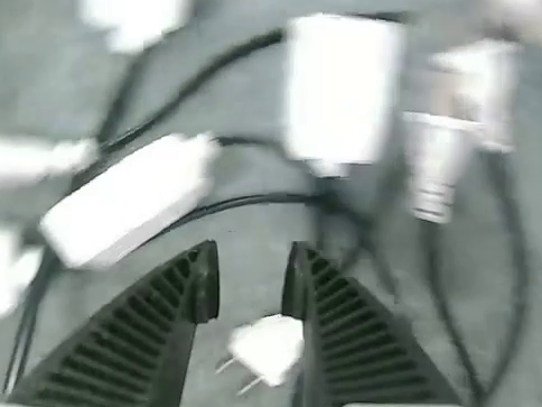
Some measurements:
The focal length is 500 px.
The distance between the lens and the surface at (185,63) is 18.4 cm.
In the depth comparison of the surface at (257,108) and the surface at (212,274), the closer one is the surface at (212,274).
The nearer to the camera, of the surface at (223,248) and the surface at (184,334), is the surface at (184,334).
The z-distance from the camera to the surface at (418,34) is 19.3 cm.
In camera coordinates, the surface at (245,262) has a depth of 19.7 cm.
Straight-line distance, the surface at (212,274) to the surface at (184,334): 1.7 cm.
